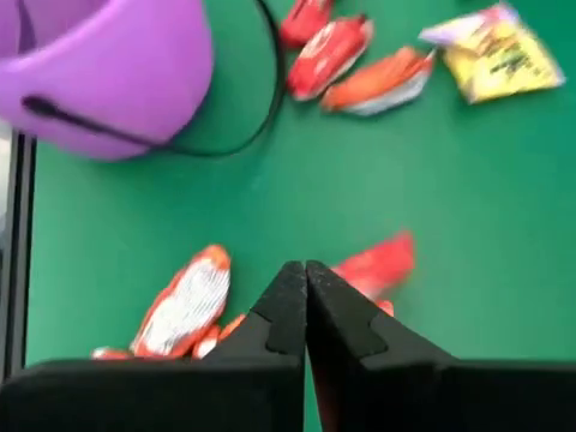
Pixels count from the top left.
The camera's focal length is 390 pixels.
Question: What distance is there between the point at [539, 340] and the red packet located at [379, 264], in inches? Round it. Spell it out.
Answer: Four inches.

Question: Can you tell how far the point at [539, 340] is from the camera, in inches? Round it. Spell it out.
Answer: Nine inches.

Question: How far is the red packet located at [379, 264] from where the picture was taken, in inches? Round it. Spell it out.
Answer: Nine inches.

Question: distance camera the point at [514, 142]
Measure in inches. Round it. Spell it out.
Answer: Ten inches.

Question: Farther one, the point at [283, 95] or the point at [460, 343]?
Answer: The point at [283, 95].

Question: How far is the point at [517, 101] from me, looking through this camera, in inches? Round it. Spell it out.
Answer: Eleven inches.

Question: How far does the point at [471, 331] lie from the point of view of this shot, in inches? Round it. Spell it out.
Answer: Nine inches.

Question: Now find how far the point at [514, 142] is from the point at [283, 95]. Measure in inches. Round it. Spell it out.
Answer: Six inches.

